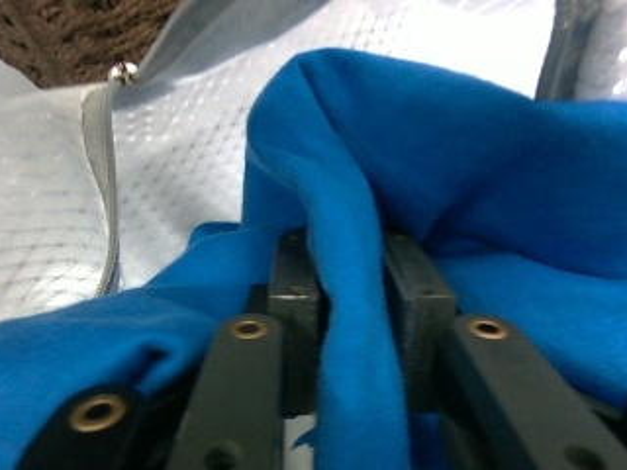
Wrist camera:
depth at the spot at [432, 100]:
83 millimetres.
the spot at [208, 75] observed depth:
185 millimetres.
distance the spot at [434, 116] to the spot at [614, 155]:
33 millimetres.
